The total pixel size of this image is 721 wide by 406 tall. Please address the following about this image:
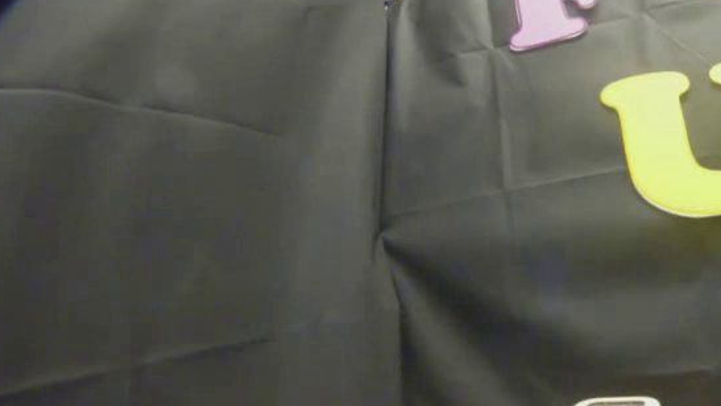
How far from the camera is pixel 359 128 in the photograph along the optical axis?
0.96 m

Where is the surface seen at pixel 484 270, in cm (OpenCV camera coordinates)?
(23.3, 14.6, 76.3)

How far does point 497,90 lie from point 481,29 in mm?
248

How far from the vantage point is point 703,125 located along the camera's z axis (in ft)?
1.80

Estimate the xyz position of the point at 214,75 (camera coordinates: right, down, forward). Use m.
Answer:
(-0.317, -0.290, 0.784)

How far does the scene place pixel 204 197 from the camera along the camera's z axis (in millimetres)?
695

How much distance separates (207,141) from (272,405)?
1.675 feet

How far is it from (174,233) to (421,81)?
0.71 metres

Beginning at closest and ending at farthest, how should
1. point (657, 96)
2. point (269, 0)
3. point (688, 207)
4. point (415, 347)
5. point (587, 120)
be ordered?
point (688, 207), point (657, 96), point (587, 120), point (415, 347), point (269, 0)

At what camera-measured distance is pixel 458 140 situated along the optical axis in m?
0.89

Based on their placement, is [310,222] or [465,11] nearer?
[310,222]

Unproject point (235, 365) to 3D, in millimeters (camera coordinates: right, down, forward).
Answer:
(-218, 267, 609)

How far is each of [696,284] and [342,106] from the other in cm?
83.6

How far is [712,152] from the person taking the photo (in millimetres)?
526

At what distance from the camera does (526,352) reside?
27.20 inches

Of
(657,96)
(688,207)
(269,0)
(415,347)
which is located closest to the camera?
(688,207)

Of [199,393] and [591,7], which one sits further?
[591,7]

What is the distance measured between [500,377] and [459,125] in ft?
2.01

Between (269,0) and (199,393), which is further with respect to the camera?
(269,0)

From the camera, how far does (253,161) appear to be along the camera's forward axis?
776 millimetres

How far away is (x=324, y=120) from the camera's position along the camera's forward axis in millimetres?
913

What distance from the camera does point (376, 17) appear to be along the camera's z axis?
3.923ft

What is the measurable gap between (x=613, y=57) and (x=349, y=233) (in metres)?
0.67
